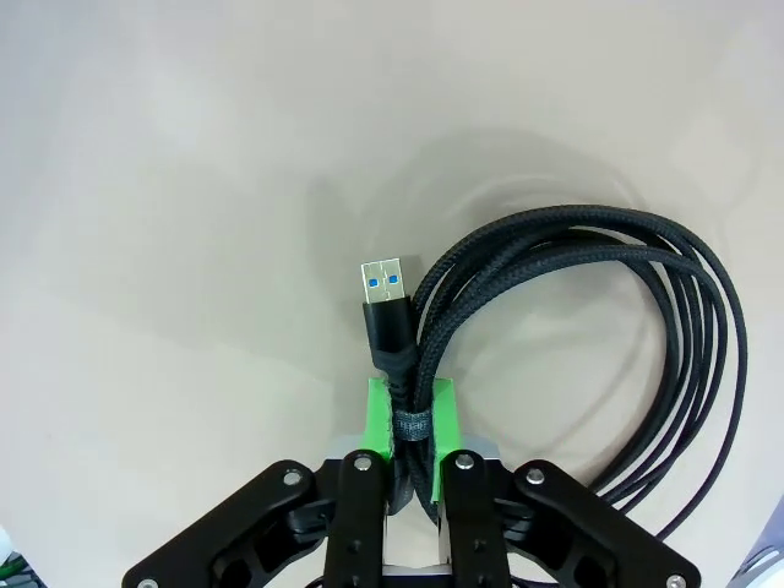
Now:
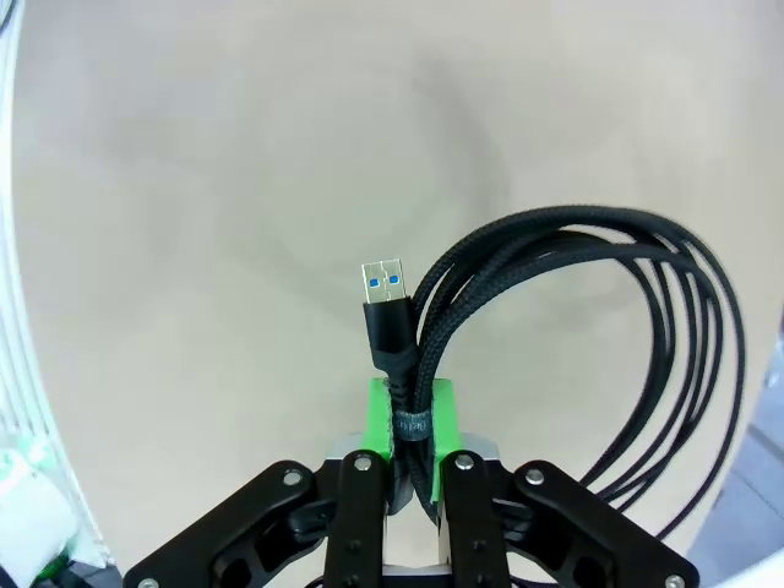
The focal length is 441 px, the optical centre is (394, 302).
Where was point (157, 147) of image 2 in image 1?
out of view
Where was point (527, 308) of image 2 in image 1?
[508, 101]
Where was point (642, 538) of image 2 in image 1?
on the gripper
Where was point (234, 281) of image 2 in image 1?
[48, 124]
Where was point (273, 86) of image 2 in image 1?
out of view
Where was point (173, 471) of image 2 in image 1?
[29, 433]
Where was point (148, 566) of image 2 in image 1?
on the gripper
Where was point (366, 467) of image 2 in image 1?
on the gripper
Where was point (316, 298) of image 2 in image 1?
[146, 121]
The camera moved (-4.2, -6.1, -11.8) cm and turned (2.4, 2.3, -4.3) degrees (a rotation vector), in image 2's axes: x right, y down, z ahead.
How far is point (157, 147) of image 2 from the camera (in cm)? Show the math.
In image 1: out of view, so can't triangulate
Depth by eye ≈ 21.0 cm
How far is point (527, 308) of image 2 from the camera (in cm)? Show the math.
In image 1: (508, 101)
Lens distortion: too large to triangulate
Depth by eye ≈ 25.3 cm
